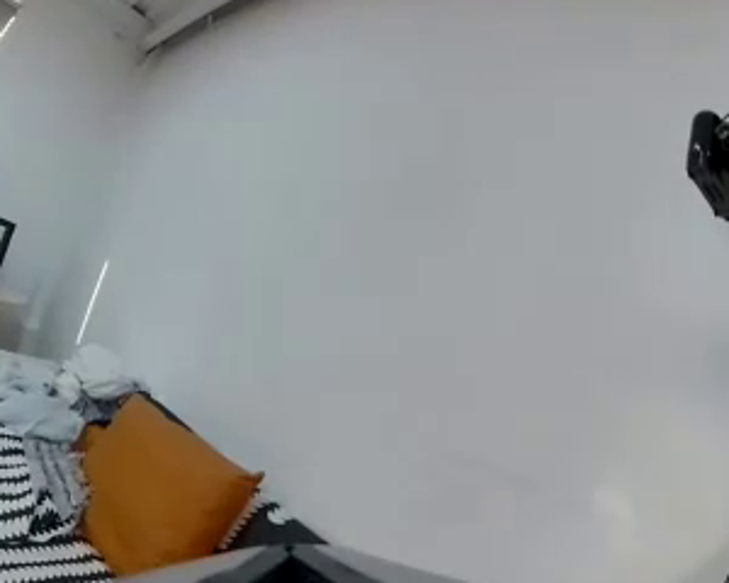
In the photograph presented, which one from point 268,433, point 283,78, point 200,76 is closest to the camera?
point 268,433

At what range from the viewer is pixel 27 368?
0.826 metres

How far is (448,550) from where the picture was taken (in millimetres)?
560

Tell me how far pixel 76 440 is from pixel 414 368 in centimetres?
95.5

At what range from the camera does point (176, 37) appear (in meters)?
2.241

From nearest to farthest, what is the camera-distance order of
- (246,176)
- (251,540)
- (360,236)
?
1. (251,540)
2. (360,236)
3. (246,176)

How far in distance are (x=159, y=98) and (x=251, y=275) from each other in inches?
68.12

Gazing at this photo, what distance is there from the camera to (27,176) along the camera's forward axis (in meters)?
1.723

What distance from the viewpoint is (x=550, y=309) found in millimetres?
656

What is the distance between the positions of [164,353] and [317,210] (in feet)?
2.263

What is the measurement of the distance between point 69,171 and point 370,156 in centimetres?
215.8

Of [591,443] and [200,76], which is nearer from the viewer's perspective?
[591,443]

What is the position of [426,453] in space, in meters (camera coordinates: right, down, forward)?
(0.125, 0.296, 0.650)

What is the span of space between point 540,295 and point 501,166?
301 mm

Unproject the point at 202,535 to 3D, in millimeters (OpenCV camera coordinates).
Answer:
(-309, 482, 571)

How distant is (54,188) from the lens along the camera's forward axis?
1858 millimetres

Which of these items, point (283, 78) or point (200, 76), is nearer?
point (283, 78)

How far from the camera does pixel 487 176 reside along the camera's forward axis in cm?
81.0

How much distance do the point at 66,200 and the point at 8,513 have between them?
2179 mm

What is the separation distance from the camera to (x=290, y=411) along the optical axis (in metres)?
0.806

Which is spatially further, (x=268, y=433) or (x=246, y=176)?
(x=246, y=176)

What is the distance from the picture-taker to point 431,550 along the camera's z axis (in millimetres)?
570

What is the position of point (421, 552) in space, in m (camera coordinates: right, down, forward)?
(0.126, 0.470, 0.575)
